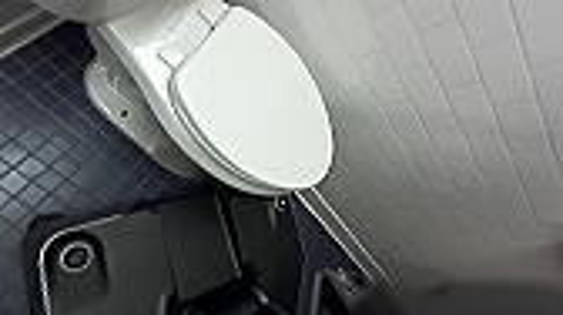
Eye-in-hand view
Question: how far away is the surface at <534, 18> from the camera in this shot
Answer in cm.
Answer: 50.2

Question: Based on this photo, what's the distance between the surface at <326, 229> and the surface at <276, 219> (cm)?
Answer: 64.0

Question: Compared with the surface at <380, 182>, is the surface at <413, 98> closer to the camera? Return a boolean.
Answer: True

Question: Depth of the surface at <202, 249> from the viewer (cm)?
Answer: 76.7

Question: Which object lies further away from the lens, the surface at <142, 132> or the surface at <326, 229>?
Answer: surface at <326, 229>

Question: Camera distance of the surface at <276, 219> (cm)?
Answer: 90.1

